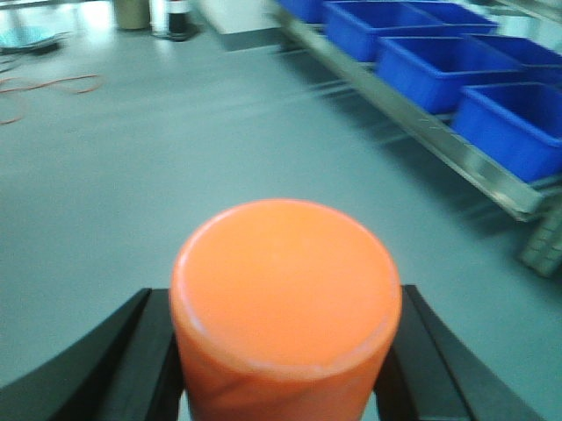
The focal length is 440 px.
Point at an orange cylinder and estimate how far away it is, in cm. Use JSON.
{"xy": [286, 288], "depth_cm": 9.3}
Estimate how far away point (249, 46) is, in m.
2.964
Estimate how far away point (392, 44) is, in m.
1.720
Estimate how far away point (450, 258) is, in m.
1.557
